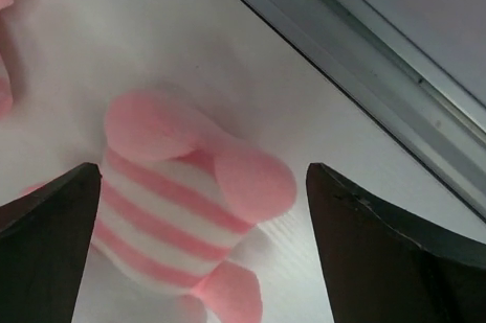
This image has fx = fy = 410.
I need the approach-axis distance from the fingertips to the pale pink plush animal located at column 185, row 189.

16 mm or so.

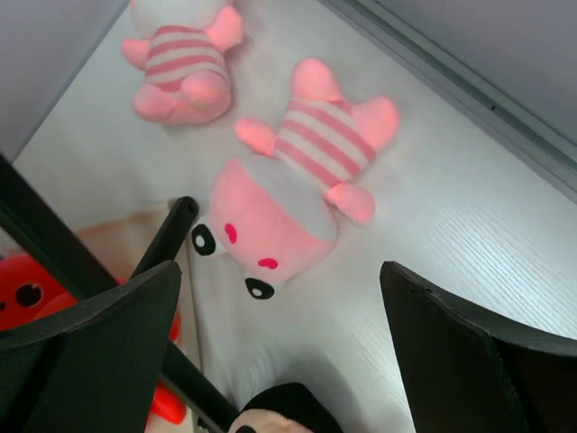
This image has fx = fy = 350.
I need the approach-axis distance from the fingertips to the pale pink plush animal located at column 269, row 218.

90 mm or so.

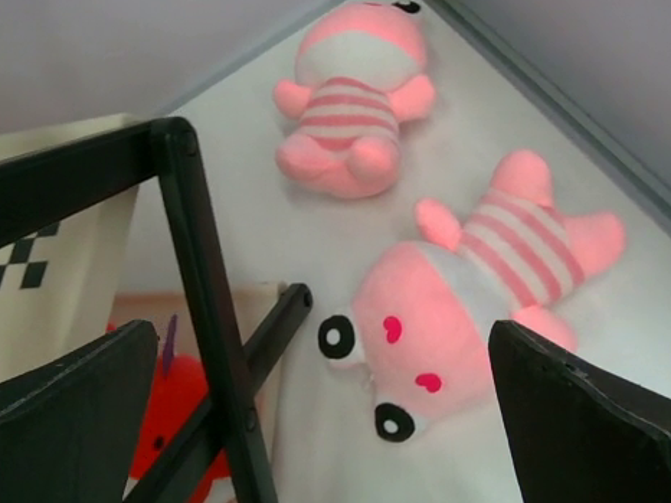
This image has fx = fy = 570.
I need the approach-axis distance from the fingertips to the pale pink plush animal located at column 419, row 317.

101 mm or so.

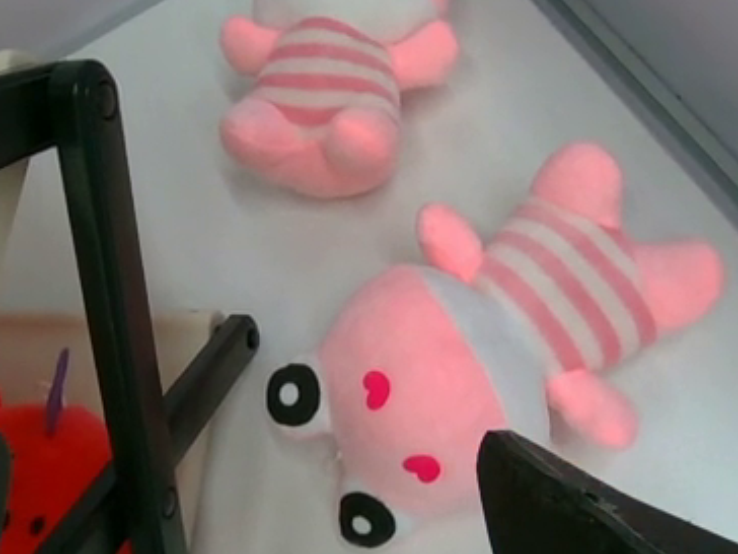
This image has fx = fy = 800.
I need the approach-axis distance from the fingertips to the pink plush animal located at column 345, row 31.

320 mm or so.

